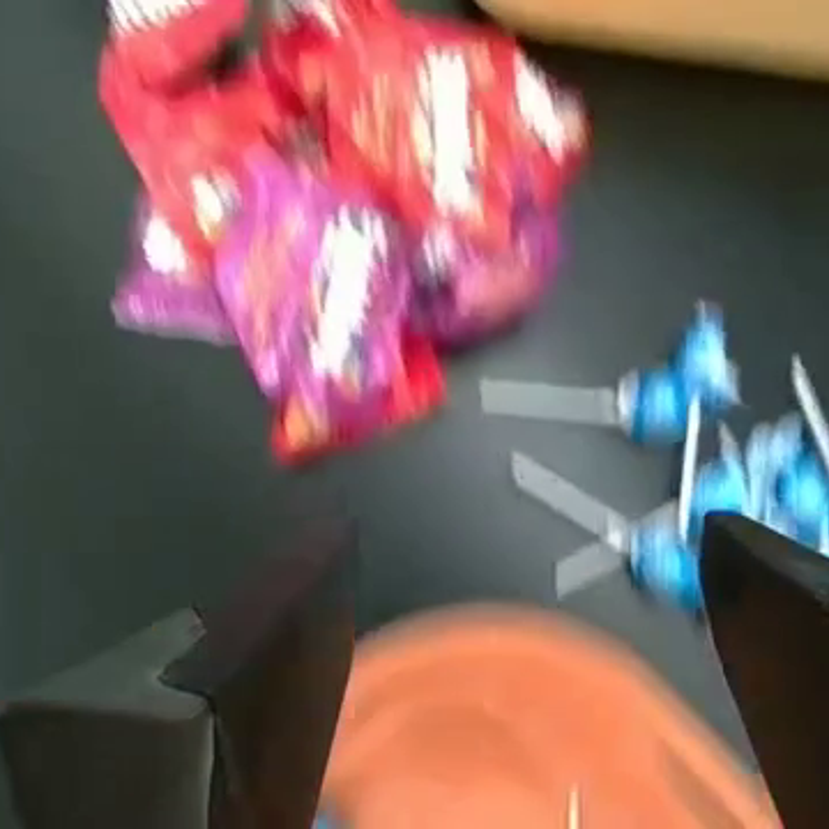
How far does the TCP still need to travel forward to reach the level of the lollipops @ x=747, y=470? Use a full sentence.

Counting only the direction the gripper points, the lollipops @ x=747, y=470 is ahead of the jaw tips by 155 millimeters.

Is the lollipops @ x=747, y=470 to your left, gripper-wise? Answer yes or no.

no

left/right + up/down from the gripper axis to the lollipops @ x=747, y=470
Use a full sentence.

Aligning the claw with the lollipops @ x=747, y=470 in the end effector's frame takes 95 millimeters right and 58 millimeters down.

